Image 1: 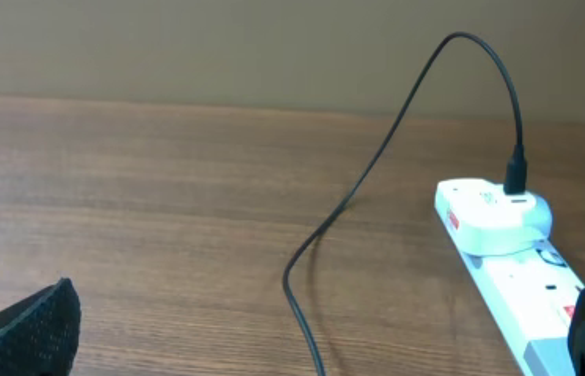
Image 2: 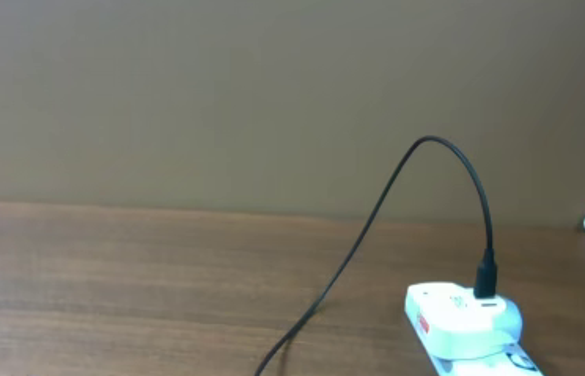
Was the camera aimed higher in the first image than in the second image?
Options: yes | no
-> no
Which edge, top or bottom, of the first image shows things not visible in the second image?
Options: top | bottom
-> bottom
